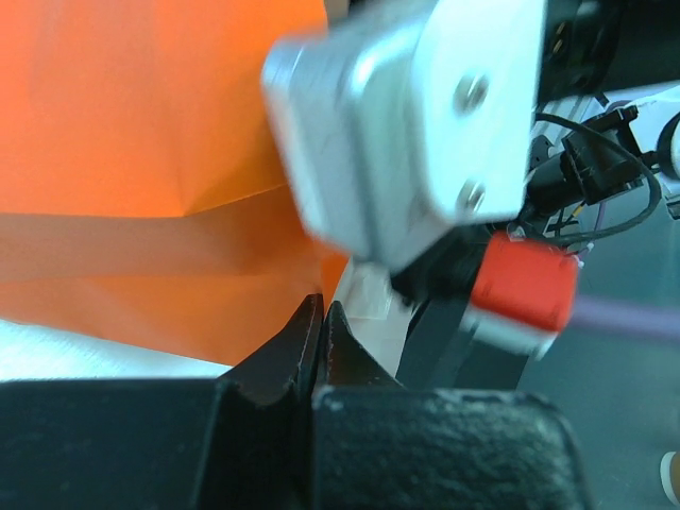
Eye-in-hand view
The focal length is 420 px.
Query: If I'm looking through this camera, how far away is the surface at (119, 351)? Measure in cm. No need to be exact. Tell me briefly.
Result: About 28 cm from the camera.
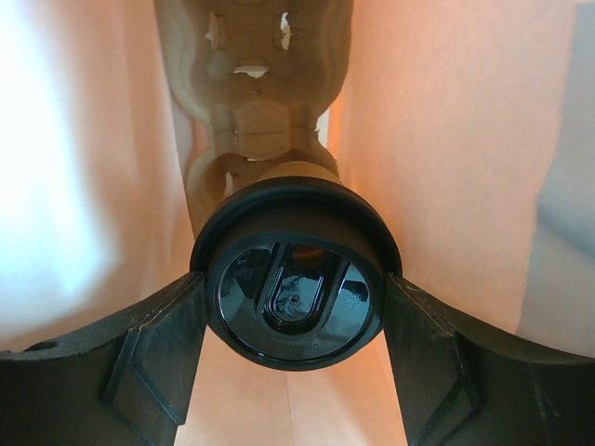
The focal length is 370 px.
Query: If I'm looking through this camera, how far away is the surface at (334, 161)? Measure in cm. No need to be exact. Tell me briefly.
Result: About 22 cm from the camera.
